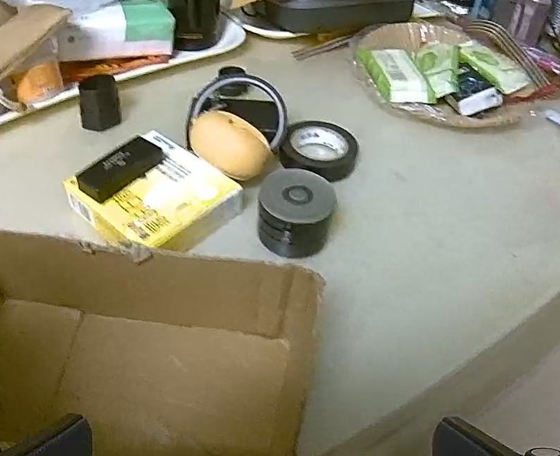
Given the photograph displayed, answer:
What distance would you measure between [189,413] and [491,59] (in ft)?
1.847

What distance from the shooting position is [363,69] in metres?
0.594

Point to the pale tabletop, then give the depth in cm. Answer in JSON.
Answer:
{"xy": [445, 241], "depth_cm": 43.6}

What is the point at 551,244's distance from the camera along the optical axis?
0.449m

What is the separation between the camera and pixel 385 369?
0.347 metres

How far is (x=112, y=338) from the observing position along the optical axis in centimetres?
33.3

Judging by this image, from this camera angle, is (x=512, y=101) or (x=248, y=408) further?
(x=512, y=101)

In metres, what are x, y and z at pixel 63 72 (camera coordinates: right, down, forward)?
(-0.249, -0.187, 0.555)

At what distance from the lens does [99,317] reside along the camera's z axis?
1.127 feet

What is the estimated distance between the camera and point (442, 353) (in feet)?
1.177

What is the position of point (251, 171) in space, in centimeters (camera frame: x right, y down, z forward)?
(-2.3, -4.7, 42.6)

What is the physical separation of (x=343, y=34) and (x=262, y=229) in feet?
1.284

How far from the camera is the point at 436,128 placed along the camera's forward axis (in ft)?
1.814

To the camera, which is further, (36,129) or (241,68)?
(241,68)

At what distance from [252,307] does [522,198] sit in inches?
12.63

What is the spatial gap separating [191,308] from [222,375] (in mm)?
47

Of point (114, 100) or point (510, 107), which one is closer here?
point (114, 100)

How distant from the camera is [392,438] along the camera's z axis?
343 mm
